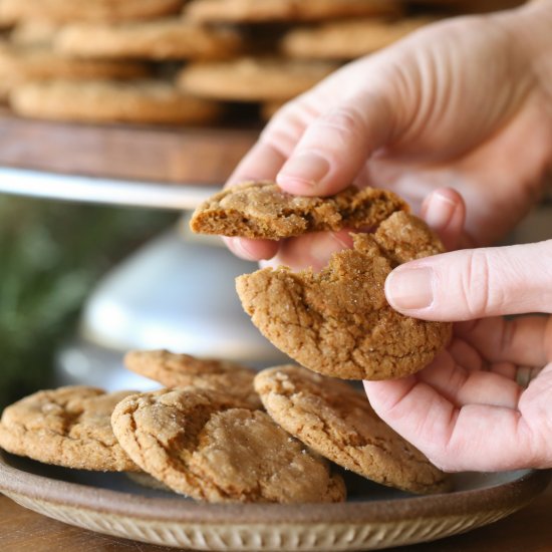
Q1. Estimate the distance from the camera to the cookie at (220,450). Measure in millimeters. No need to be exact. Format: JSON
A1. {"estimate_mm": 363}

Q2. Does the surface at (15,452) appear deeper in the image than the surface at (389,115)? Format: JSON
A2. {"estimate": false}

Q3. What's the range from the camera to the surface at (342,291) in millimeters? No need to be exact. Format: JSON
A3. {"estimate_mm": 375}

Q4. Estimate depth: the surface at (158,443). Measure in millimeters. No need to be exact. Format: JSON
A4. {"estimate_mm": 356}

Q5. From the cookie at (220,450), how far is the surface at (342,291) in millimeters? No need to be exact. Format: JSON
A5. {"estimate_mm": 60}

